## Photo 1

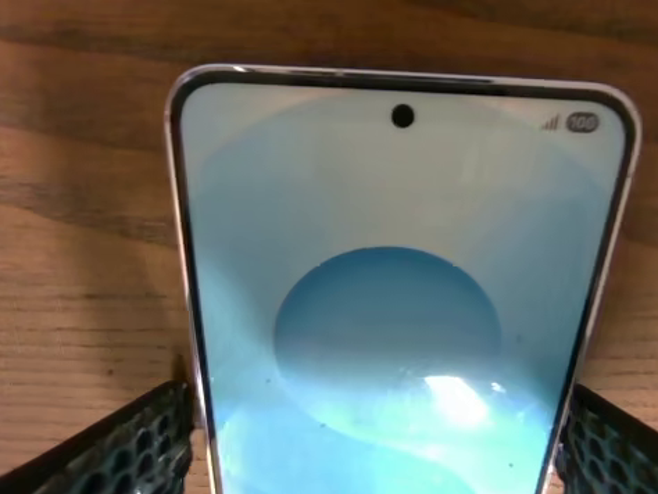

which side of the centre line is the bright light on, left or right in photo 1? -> right
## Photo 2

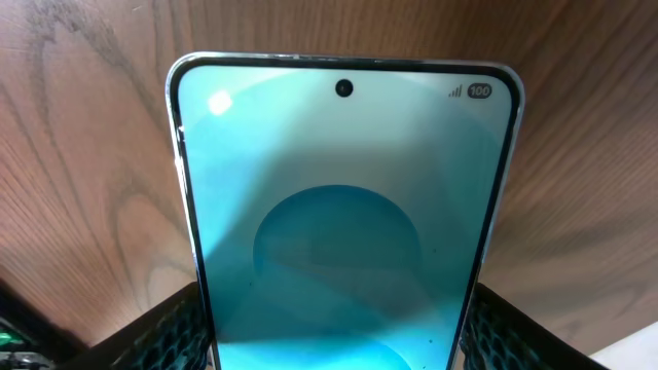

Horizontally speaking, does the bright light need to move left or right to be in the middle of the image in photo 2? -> right
